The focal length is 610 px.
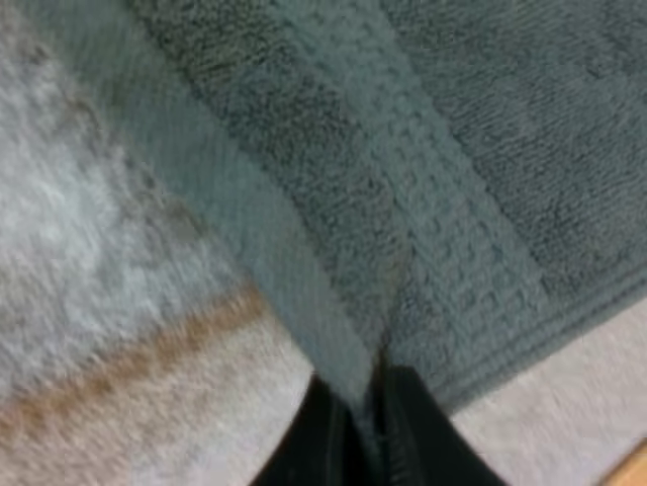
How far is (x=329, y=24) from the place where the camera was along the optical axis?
0.409 feet

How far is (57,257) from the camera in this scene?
0.148 meters

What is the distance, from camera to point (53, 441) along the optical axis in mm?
153

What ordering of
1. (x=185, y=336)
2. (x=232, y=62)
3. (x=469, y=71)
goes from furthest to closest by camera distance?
(x=185, y=336) > (x=469, y=71) > (x=232, y=62)

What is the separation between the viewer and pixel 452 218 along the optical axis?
13.8 centimetres

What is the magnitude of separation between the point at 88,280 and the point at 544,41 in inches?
4.86

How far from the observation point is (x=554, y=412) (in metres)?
0.230

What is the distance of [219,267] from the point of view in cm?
14.7

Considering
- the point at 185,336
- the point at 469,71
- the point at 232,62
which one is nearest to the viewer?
the point at 232,62

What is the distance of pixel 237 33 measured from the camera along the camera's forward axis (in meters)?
0.118

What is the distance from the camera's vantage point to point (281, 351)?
17.7cm

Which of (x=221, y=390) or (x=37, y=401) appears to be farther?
(x=221, y=390)

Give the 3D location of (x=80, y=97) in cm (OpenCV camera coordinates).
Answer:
(-5.0, -3.0, 12.1)

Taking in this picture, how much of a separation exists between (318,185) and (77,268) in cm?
6.7

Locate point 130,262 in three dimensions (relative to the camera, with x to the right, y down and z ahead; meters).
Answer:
(-0.052, 0.002, 0.155)

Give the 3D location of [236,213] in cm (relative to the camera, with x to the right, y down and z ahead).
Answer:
(-1.9, -0.8, 11.7)

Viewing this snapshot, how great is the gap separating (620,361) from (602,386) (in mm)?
12

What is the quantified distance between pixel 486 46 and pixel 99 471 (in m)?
0.141

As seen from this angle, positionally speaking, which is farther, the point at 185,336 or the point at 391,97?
the point at 185,336

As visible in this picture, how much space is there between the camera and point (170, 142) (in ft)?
0.370

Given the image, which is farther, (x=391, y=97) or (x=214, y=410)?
(x=214, y=410)

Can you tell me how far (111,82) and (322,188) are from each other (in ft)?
0.143

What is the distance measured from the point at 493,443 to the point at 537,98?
127mm
